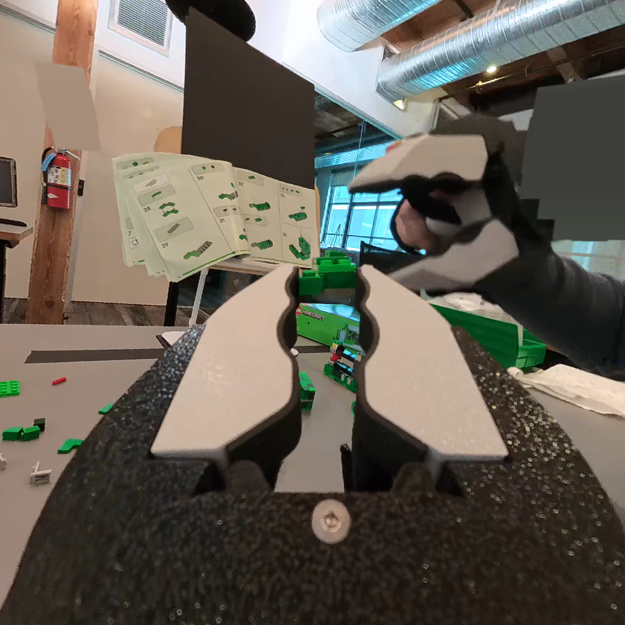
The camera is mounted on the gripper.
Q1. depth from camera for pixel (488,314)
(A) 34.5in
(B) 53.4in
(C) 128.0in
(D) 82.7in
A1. (A)

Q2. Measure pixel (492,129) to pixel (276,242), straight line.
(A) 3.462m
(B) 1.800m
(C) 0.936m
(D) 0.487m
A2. (D)

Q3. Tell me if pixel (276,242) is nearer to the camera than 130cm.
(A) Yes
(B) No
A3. (A)

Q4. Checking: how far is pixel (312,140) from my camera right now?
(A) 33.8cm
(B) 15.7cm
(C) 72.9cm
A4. (C)

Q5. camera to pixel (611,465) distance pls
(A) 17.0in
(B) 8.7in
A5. (A)

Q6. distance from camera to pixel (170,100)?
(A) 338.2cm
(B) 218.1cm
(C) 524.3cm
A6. (A)

